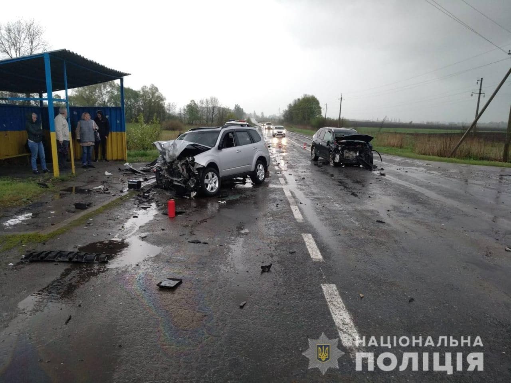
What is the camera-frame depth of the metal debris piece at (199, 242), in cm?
605.9
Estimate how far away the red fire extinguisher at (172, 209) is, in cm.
773.0
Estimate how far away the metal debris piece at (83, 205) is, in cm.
789.5
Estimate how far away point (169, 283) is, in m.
4.38
